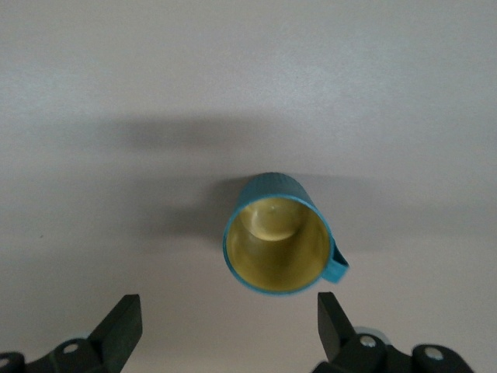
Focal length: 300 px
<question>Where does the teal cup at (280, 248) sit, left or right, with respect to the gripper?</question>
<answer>right</answer>
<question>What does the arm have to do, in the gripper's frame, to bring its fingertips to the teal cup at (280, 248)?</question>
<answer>4.4 centimeters right / 2.0 centimeters down / 14.7 centimeters forward</answer>
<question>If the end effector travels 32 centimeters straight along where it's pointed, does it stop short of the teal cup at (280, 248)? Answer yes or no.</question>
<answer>no</answer>
